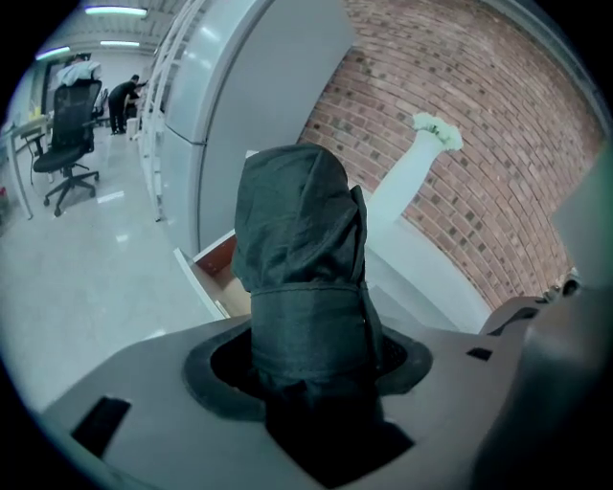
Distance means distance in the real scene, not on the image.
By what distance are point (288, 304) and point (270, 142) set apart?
2.374 feet

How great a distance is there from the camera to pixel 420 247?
1.114 feet

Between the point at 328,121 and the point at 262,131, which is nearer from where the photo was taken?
the point at 262,131

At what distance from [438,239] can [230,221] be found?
109.3 cm

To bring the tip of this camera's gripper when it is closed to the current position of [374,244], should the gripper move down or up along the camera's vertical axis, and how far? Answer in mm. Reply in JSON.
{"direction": "up", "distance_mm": 51}

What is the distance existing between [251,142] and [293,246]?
63.2 cm

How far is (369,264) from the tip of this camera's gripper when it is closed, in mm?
176

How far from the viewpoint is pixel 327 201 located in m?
0.088

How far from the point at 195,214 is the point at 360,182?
2.588ft

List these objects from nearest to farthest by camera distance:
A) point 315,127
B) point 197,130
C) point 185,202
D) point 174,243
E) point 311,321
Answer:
point 311,321
point 197,130
point 185,202
point 315,127
point 174,243

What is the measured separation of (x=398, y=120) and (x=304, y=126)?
0.516 metres

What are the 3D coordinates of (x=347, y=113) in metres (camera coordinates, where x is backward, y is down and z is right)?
(-0.589, -0.675, 0.203)

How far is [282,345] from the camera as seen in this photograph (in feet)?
0.223

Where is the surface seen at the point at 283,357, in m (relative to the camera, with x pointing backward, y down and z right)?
(-0.066, 0.062, -0.014)

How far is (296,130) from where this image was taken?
638mm

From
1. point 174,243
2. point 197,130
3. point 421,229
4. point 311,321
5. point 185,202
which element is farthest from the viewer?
point 174,243

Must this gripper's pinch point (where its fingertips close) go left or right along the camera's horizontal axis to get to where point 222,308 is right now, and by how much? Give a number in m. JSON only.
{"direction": "left", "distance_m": 0.141}

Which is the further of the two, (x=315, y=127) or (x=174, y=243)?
(x=174, y=243)

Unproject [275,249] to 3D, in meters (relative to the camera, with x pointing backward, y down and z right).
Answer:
(-0.078, 0.003, -0.018)

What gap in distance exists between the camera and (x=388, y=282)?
0.801ft

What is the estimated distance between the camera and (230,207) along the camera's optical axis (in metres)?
0.654

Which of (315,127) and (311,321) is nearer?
(311,321)

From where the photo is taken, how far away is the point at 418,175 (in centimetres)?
28.8

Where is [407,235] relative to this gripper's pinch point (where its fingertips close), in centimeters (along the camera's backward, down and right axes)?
(-23.4, -7.2, 25.9)

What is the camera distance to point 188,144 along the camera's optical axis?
0.330 m

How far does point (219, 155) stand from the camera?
432 millimetres

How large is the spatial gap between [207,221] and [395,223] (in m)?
0.739
